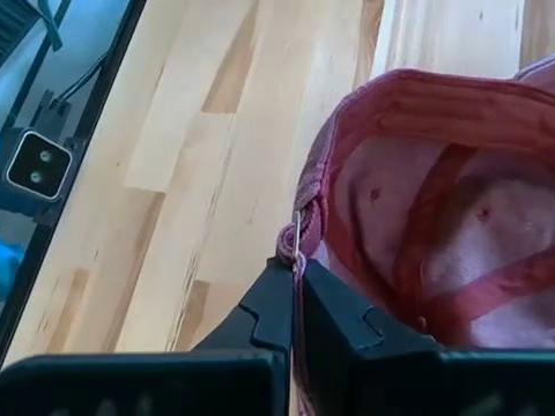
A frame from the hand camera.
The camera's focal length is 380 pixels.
What distance is pixel (59, 71) from the camera at? approx. 176.6 centimeters
How far is pixel (485, 321) from where the picture was taken? approx. 16.7 centimeters
I want the one farther from the camera, pixel (509, 21) or pixel (547, 338). pixel (509, 21)
If you measured straight from pixel (59, 71) to pixel (117, 185) with a ruler, what would you get? approx. 186.1 centimeters
Depth of pixel (117, 185) from the viewer? approx. 29.4 centimeters
Camera-to-pixel (523, 45) range? approx. 23.7 centimeters
How far does the camera sit from pixel (535, 311)? approx. 17.0 centimeters
